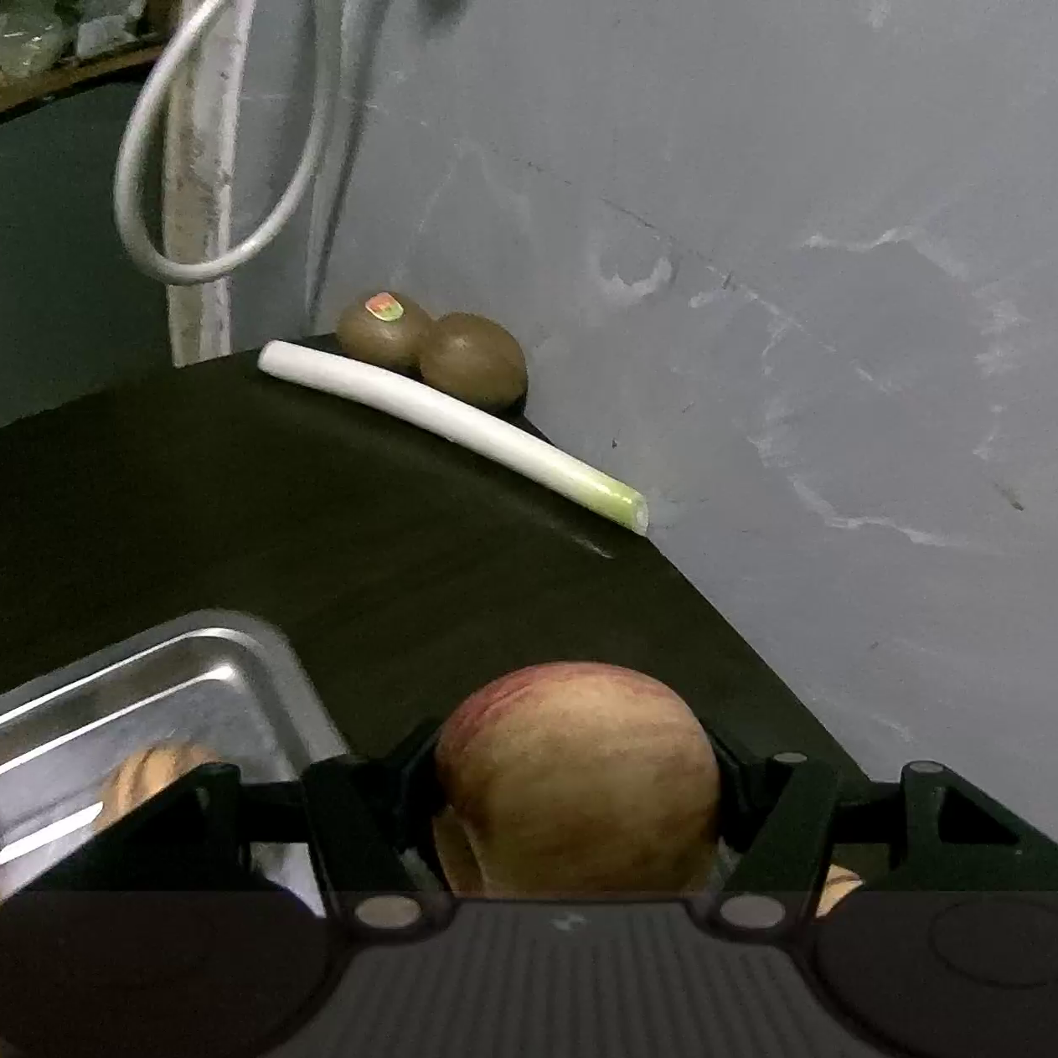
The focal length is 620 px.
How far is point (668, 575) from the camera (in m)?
0.32
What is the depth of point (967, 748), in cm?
22.8
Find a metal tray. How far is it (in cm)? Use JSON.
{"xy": [145, 679], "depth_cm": 19.2}
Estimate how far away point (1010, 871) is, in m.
0.06
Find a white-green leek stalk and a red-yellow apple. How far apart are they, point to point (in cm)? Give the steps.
White-green leek stalk: pixel (456, 423), depth ~ 32.0 cm
Red-yellow apple: pixel (578, 795), depth ~ 10.0 cm
Offset in the image plane ~ 13.5 cm
Depth offset = 32.0 - 10.0 = 22.0 cm
Straight-line distance = sqrt(offset in the image plane**2 + depth offset**2) = sqrt(13.5**2 + 22.0**2) = 25.8 cm
